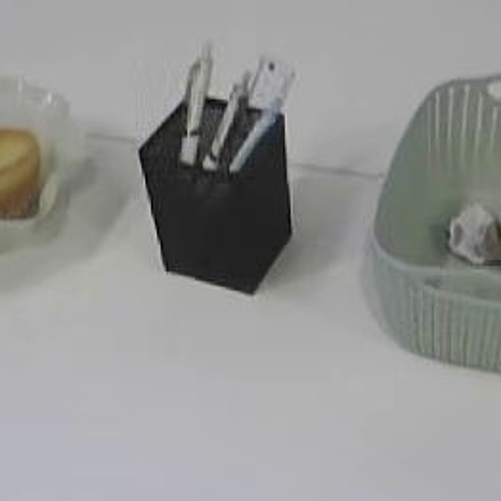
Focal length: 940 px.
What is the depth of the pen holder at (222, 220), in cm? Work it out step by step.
Physical size ≈ 9.6 cm
Edges: (151, 204), (288, 193)
Size in the image = √((288 - 151)² + (204 - 193)²) = 137 px
Distance = focal length × physical size / size in the image = 940 × 9.6 / 137 = 65.9 cm
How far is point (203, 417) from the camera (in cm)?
59.0
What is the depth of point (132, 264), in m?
0.68
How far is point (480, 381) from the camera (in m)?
0.60
